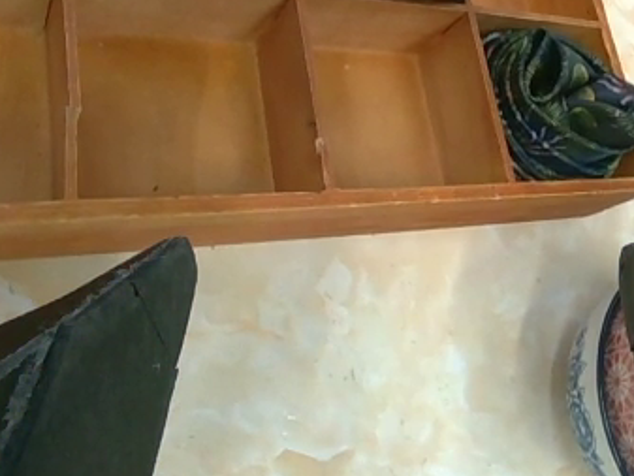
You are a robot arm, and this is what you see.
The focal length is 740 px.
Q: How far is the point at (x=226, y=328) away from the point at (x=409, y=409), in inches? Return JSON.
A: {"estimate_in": 3.3}
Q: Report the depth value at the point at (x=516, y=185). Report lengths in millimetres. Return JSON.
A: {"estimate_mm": 296}
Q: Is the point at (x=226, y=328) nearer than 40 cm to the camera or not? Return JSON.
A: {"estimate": true}
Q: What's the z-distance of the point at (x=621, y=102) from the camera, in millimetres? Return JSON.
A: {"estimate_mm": 315}
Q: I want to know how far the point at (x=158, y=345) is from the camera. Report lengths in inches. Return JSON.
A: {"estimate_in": 5.5}
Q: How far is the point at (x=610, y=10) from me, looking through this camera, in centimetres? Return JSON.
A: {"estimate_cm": 43.2}
